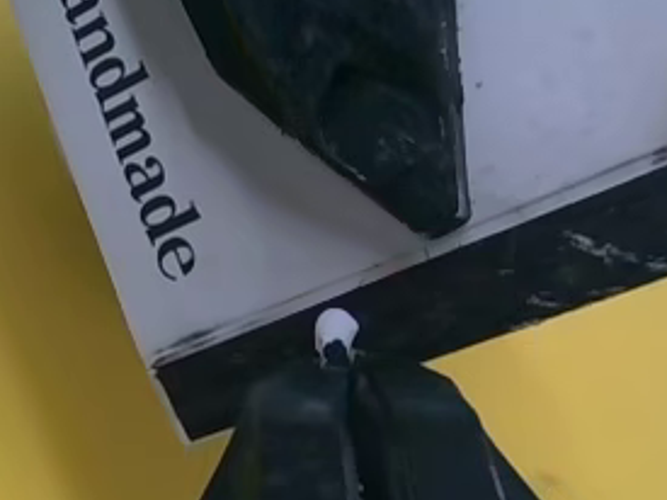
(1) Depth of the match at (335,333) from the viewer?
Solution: 10.9 cm.
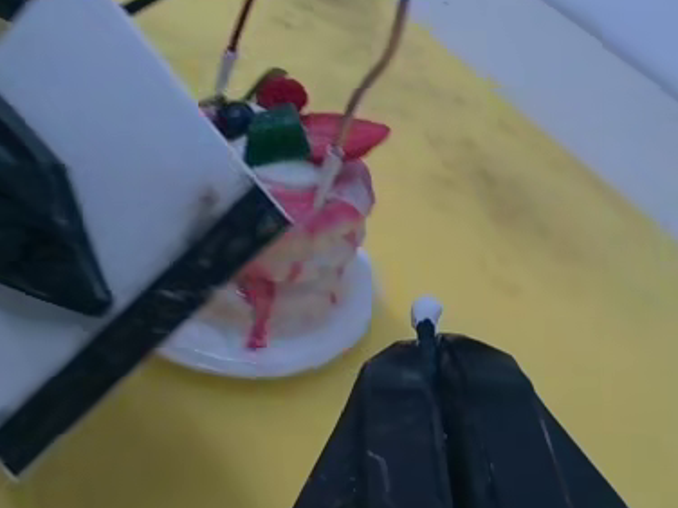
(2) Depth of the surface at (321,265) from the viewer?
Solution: 25.5 cm.
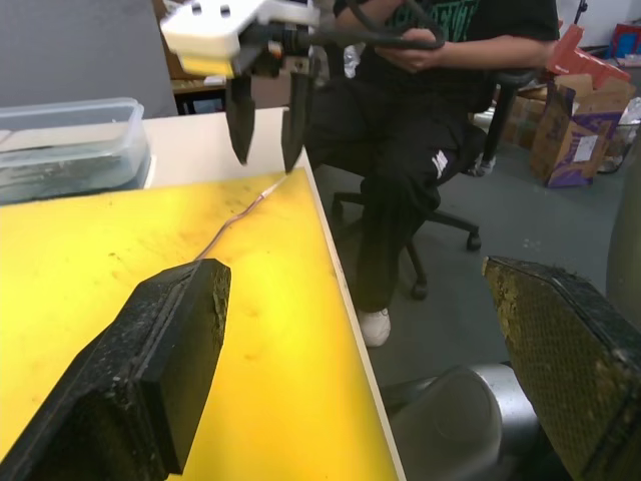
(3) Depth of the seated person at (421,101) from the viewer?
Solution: 103.0 cm.
